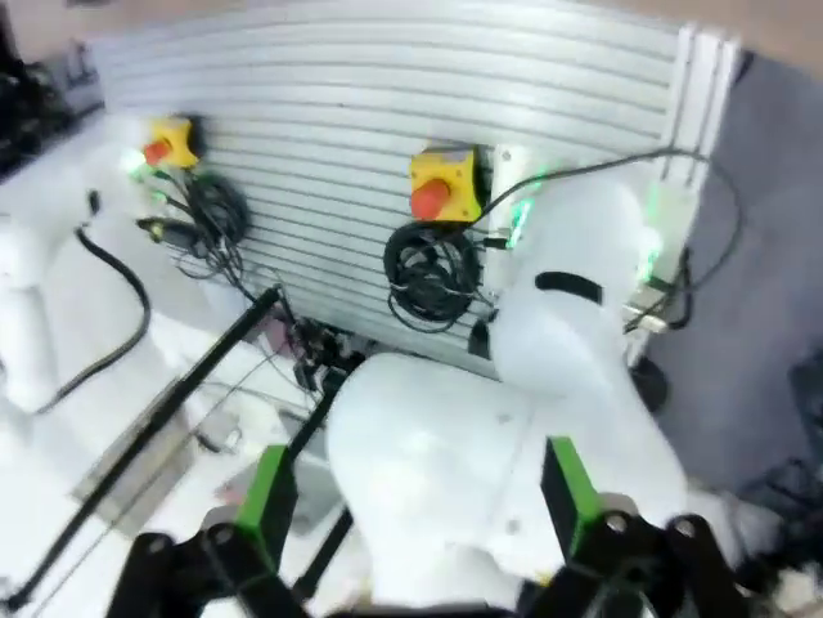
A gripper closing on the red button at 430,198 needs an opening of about 4.1 centimeters.
